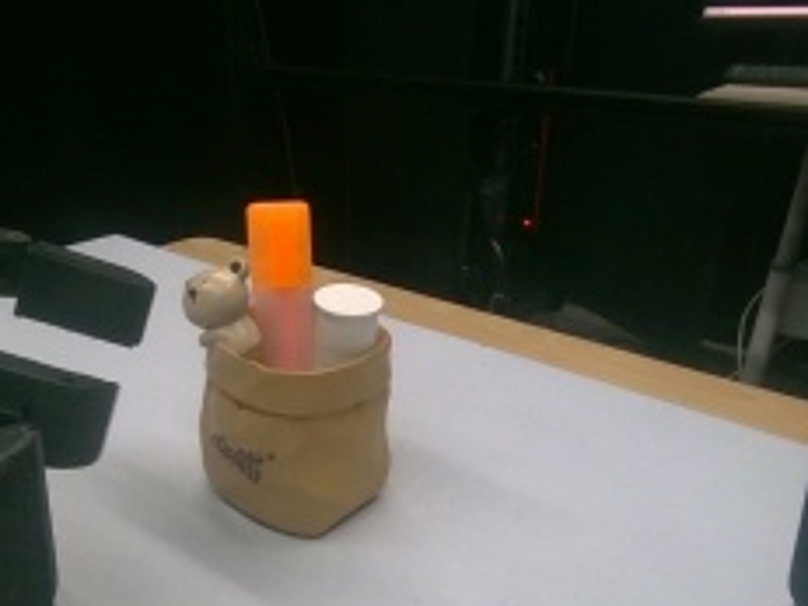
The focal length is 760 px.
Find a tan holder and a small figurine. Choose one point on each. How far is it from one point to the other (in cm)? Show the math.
Tan holder: at (295, 460), depth ≈ 29.8 cm
Small figurine: at (215, 299), depth ≈ 29.6 cm
Offset in the image plane ≈ 7.0 cm
Depth offset = 29.8 − 29.6 = 0.2 cm
Total distance = √(offset in the image plane² + depth offset²) = √(7.0² + 0.2²) = 7.0 cm
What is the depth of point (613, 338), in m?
1.990
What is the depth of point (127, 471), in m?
0.361
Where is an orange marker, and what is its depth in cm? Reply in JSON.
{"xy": [281, 271], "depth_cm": 32.0}
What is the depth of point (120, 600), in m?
0.284
